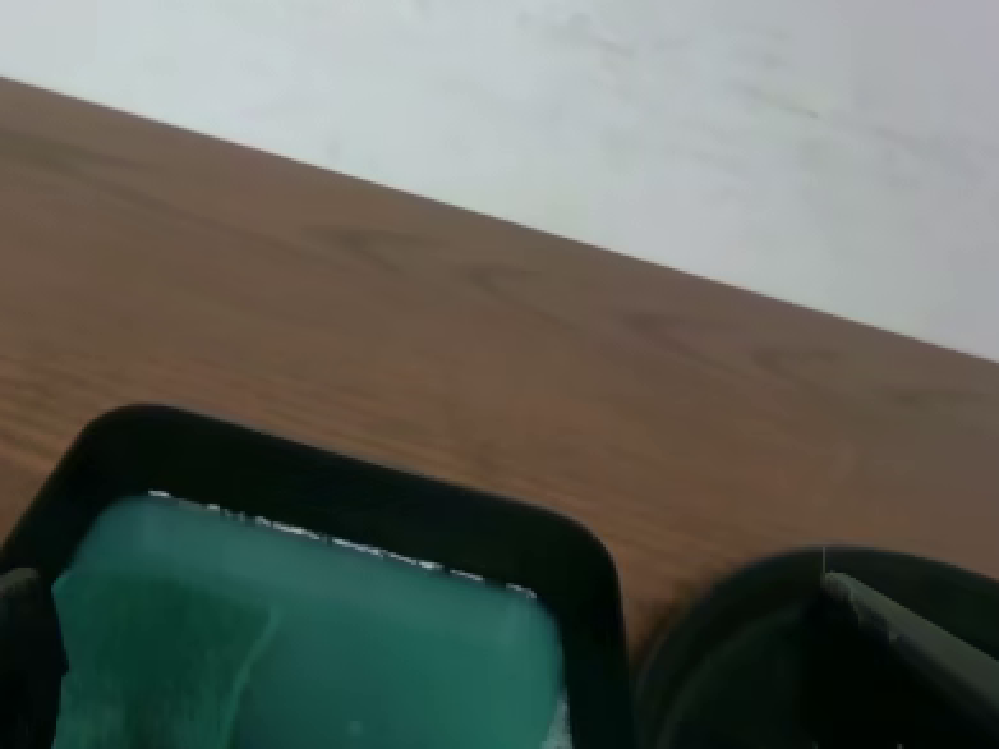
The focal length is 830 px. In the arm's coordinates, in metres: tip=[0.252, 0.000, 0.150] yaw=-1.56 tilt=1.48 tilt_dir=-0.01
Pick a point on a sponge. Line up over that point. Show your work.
Sponge: at (300, 655)
Going straight down, the gripper lands: below the image
Gap right in the image ≈ 0.003 m
Gap up in the image ≈ 0.108 m
Image right, in the arm's axes = (cos(yaw), sin(yaw)) = (cos(-1.56), sin(-1.56)) = (0.011, -1.000)
Image up, in the arm's axes = (-sin(yaw), cos(yaw)) = (1.000, 0.011)
Move = gap right * image right + gap up * image up = 0.003 * (0.011, -1.000) + 0.108 * (1.000, 0.011) = (0.108, -0.002) m
Goal = tip + move = (0.252, 0.000) + (0.108, -0.002) = (0.360, -0.002) m
Distance to move = sqrt(0.108^2 + (-0.002)^2) = 0.108 m
Lined up already (within 0.02 m)? 0.108 >= 0.02, so no
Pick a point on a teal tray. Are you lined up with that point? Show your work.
Teal tray: at (351, 489)
Going straight down, the gripper lands: below the image
Gap right in the image ≈ 0.011 m
Gap up in the image ≈ 0.168 m
Image right, in the arm's axes = (cos(yaw), sin(yaw)) = (cos(-1.56), sin(-1.56)) = (0.011, -1.000)
Image up, in the arm's axes = (-sin(yaw), cos(yaw)) = (1.000, 0.011)
Move = gap right * image right + gap up * image up = 0.011 * (0.011, -1.000) + 0.168 * (1.000, 0.011) = (0.168, -0.009) m
Goal = tip + move = (0.252, 0.000) + (0.168, -0.009) = (0.420, -0.009) m
Distance to move = sqrt(0.168^2 + (-0.009)^2) = 0.168 m
Lined up (within 0.02 m)? 0.168 >= 0.02, so no
